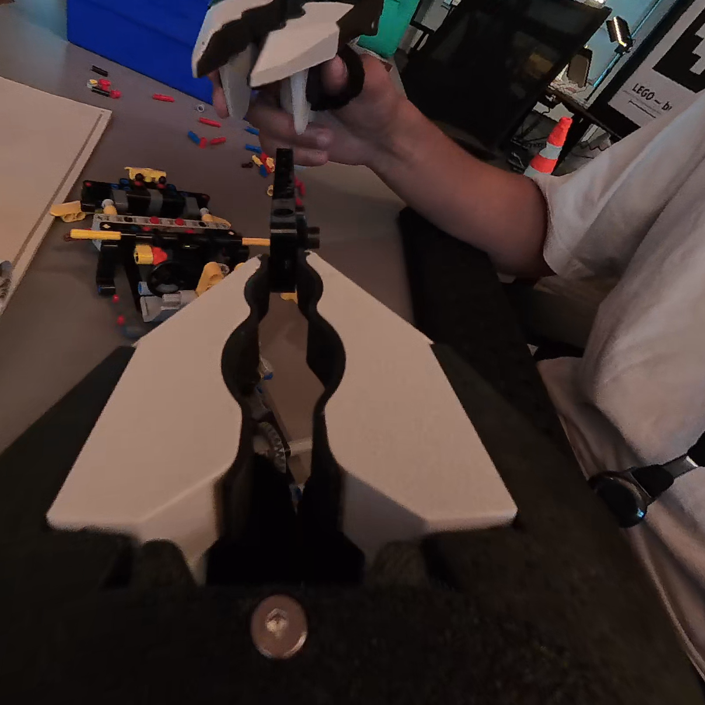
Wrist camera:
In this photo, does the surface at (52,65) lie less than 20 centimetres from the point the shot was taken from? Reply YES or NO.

NO.

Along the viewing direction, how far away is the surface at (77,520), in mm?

62

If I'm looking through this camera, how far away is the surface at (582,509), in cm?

7.4

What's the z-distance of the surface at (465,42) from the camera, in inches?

51.1

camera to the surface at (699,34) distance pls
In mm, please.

690

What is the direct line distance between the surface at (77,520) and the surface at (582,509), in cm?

7.0

